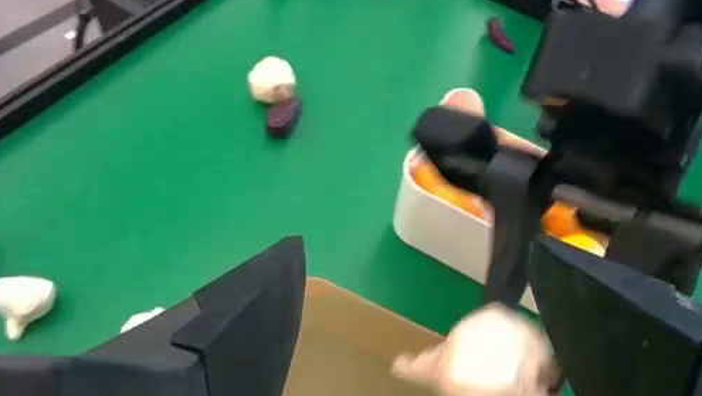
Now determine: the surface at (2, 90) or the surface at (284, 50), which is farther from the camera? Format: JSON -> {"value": "surface at (2, 90)"}
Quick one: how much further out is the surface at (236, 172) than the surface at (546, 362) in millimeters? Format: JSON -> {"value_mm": 248}
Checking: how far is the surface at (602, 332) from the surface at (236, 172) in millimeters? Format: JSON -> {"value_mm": 378}
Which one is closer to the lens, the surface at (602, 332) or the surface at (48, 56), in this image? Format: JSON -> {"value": "surface at (602, 332)"}
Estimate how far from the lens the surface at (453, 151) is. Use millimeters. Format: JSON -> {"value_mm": 220}
